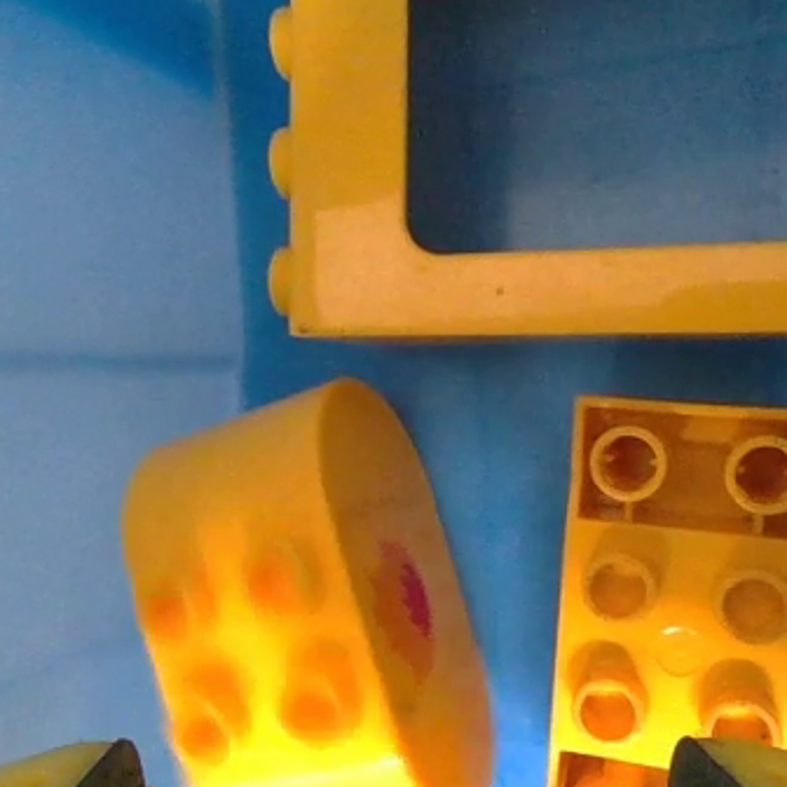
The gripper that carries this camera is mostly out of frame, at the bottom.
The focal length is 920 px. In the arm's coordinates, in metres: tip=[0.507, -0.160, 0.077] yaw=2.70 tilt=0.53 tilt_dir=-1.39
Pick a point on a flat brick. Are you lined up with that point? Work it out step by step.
Flat brick: pixel (682, 633)
Going straight down, the gripper lands at: (465, 711)
Error right in the picture ≈ 0.026 m
Error up in the picture ≈ 0.010 m
Picture right, in the arm's axes = (cos(yaw), sin(yaw)) = (cos(2.70), sin(2.70)) = (-0.904, 0.427)
Picture up, in the arm's axes = (-sin(yaw), cos(yaw)) = (-0.427, -0.904)
Move = error right × picture right + error up × picture up = 0.026 × (-0.904, 0.427) + 0.010 × (-0.427, -0.904) = (-0.028, 0.002) m
Goal = tip + move = (0.507, -0.160) + (-0.028, 0.002) = (0.479, -0.158) m
Length of the move = √((-0.028)² + 0.002²) = 0.028 m
Lined up (within 0.02 m)? 0.028 ≥ 0.02, so no
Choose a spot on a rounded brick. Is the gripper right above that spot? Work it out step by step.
Rounded brick: pixel (310, 626)
Going straight down, the gripper lands at: (465, 711)
Error right in the picture ≈ -0.015 m
Error up in the picture ≈ 0.013 m
Picture right, in the arm's axes = (cos(yaw), sin(yaw)) = (cos(2.70), sin(2.70)) = (-0.904, 0.427)
Picture up, in the arm's axes = (-sin(yaw), cos(yaw)) = (-0.427, -0.904)
Move = error right × picture right + error up × picture up = -0.015 × (-0.904, 0.427) + 0.013 × (-0.427, -0.904) = (0.008, -0.018) m
Goal = tip + move = (0.507, -0.160) + (0.008, -0.018) = (0.515, -0.178) m
Length of the move = √(0.008² + (-0.018)²) = 0.01970 m
Lined up (within 0.02 m)? 0.01970 < 0.02, so yes
